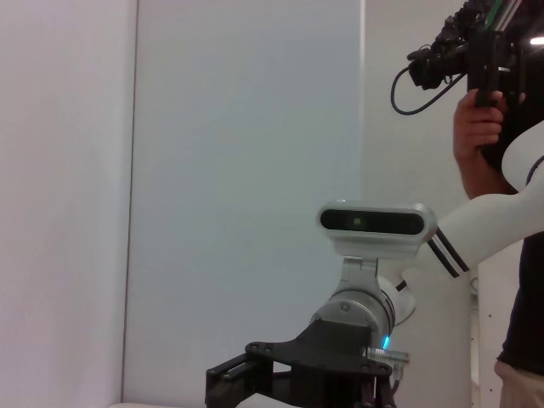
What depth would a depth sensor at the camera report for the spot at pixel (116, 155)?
82.4cm.
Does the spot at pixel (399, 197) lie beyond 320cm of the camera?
No.
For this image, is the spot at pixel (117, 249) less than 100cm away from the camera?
Yes.
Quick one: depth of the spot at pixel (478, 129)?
72.1cm.
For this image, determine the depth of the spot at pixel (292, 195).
82.0cm.
